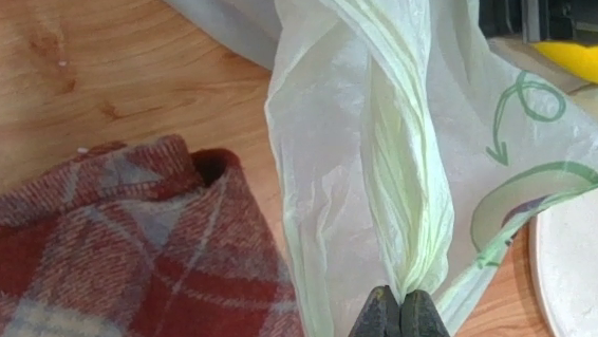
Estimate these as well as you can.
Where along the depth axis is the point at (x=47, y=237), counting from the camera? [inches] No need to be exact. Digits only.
11

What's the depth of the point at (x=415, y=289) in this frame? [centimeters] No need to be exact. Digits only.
14

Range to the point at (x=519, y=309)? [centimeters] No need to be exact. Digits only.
39

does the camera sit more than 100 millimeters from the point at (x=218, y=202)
Yes

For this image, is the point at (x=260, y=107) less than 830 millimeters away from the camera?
Yes

